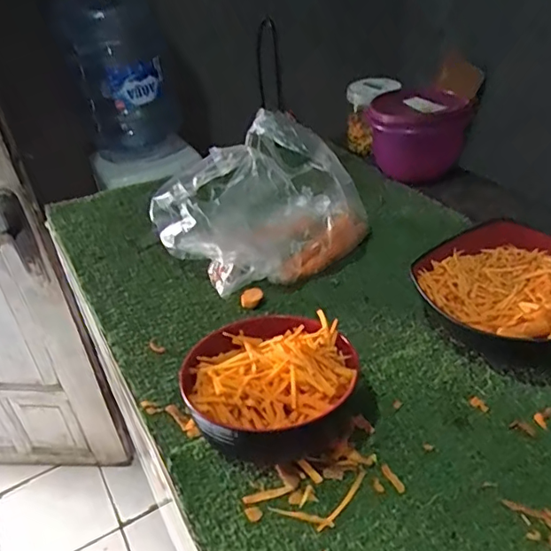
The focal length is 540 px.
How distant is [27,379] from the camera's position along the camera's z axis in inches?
59.03

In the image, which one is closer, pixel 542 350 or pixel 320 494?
pixel 320 494

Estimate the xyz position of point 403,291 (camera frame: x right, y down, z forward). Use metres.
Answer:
(0.146, 0.019, 0.614)

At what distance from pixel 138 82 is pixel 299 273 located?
0.87 m

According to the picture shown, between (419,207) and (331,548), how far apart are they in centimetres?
51.7

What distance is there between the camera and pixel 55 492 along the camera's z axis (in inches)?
65.63

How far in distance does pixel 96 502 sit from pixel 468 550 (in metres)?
1.50

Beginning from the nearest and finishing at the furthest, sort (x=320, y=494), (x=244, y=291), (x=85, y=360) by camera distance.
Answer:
(x=320, y=494) < (x=244, y=291) < (x=85, y=360)

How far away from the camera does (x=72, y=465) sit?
1.71m

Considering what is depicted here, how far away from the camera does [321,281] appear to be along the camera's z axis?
0.64m

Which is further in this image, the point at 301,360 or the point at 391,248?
the point at 391,248

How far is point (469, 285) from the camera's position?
0.52 metres

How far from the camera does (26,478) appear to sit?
1716 millimetres

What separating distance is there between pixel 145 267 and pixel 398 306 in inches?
12.64

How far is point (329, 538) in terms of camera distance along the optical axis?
0.38m

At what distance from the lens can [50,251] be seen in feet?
3.82

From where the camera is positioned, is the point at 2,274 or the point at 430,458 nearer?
the point at 430,458

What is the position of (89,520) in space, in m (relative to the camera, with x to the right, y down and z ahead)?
(-0.541, 0.710, 1.562)

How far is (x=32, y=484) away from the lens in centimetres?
170.1

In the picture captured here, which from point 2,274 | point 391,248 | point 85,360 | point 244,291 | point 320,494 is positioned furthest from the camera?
point 85,360

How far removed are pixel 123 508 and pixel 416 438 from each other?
1.35 meters

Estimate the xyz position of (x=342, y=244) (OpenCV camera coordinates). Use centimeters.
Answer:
(8.4, -3.8, 67.4)

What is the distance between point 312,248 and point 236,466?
283 millimetres
